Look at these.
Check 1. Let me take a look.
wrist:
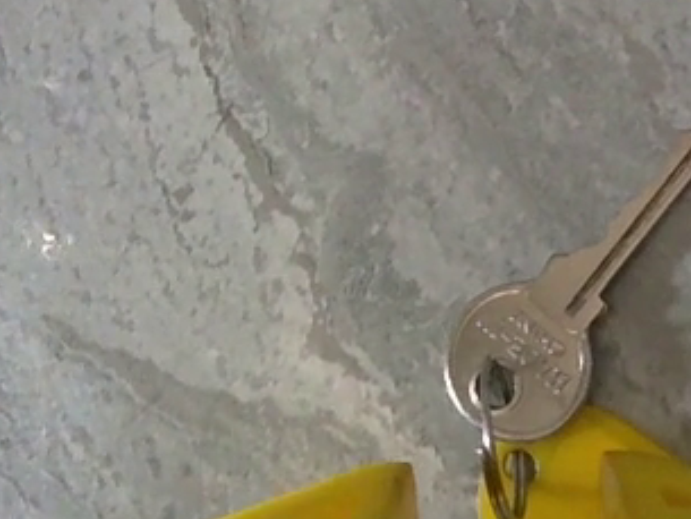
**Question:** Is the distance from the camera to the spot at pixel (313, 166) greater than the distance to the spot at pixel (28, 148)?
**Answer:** no

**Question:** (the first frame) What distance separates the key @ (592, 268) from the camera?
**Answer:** about 10.1 centimeters

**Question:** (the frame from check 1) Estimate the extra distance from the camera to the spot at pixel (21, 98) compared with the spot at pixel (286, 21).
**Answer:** about 2.2 centimeters

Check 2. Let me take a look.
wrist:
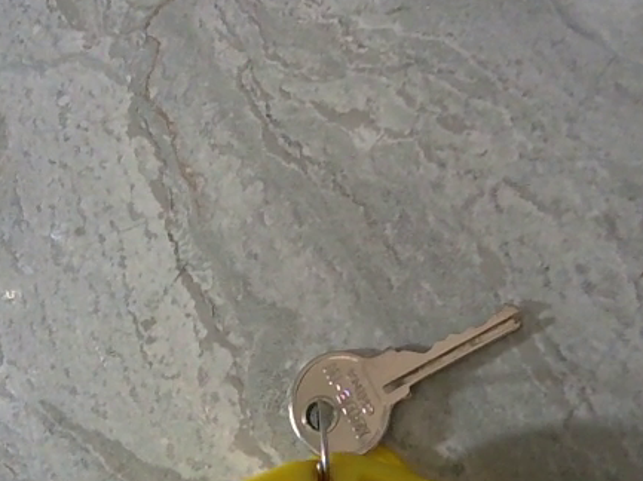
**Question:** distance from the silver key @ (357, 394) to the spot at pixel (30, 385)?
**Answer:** about 7.0 centimeters

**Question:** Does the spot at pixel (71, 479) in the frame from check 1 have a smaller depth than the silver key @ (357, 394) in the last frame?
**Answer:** no

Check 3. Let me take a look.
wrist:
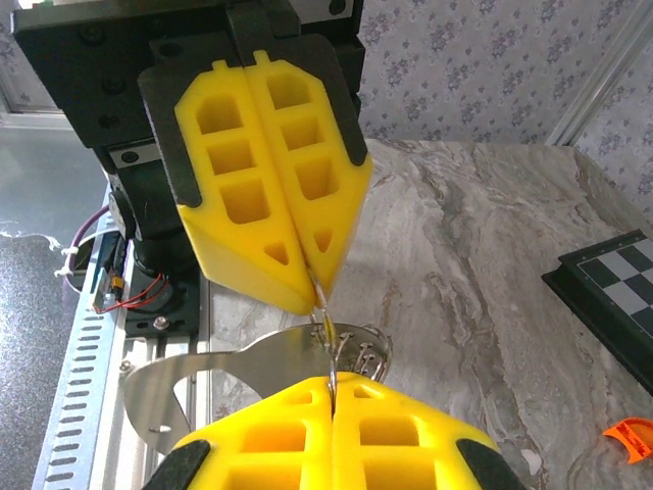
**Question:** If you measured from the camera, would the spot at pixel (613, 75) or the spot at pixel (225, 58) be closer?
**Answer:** the spot at pixel (225, 58)

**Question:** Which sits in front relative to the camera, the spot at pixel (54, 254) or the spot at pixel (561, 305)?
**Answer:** the spot at pixel (54, 254)

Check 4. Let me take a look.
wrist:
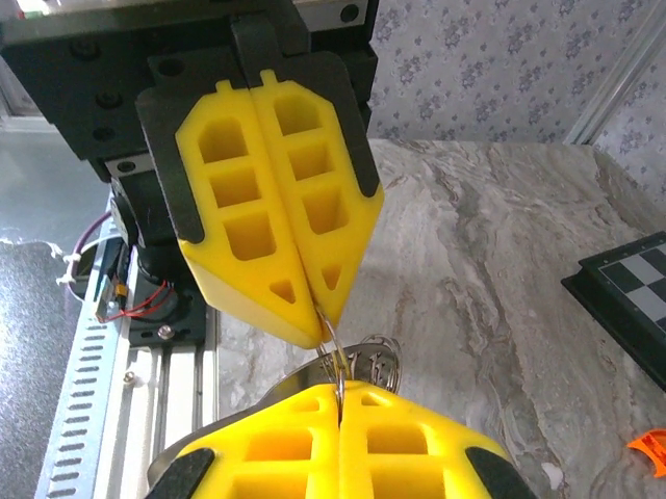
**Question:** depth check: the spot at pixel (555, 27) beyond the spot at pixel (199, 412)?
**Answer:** yes

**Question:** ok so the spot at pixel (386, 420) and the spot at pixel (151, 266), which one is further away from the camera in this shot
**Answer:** the spot at pixel (151, 266)

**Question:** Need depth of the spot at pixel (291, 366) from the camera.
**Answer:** about 39.4 centimeters

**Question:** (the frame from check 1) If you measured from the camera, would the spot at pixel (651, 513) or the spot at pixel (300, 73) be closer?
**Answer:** the spot at pixel (651, 513)

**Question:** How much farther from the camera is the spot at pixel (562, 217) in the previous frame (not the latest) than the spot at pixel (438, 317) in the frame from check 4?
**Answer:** 17.8 centimeters

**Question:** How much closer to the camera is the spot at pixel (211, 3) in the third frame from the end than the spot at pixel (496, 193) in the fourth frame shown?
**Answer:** 50.5 centimeters

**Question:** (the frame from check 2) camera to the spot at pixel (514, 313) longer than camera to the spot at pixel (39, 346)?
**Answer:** no

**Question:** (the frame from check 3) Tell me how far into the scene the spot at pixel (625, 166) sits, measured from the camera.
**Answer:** about 73.5 centimeters

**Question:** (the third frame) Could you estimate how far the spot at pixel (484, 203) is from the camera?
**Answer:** about 62.7 centimeters

